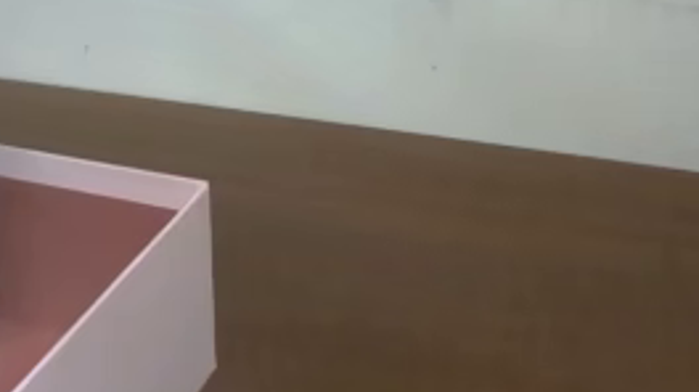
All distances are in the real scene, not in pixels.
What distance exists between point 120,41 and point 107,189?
0.333 metres

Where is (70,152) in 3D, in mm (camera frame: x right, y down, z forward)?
(-183, -28, 572)

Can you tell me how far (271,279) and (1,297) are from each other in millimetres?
132

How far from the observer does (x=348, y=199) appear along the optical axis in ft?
1.764

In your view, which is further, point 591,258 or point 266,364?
point 591,258

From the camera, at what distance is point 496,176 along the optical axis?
22.73 inches

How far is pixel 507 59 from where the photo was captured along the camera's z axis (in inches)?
23.50

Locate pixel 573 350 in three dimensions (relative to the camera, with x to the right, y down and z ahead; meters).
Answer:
(0.109, 0.075, 0.411)

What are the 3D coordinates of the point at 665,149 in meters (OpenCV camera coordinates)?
(0.224, -0.033, 0.601)

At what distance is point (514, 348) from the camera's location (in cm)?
40.8

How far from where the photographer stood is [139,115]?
634 mm

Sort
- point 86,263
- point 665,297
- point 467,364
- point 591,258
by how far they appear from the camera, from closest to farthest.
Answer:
point 86,263 → point 467,364 → point 665,297 → point 591,258

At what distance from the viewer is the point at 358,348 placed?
40.2 centimetres

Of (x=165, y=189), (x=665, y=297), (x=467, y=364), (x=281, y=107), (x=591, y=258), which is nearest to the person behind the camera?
(x=165, y=189)

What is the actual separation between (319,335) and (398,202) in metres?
0.148

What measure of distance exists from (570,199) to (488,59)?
0.384 ft

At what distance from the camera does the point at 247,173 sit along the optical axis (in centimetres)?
56.0

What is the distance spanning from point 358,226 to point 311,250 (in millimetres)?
41

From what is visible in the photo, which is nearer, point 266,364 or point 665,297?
point 266,364

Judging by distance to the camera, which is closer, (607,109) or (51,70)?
(607,109)

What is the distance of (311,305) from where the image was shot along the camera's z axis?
1.415ft

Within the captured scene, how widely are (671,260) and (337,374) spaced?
0.224 metres

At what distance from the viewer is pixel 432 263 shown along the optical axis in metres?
0.475
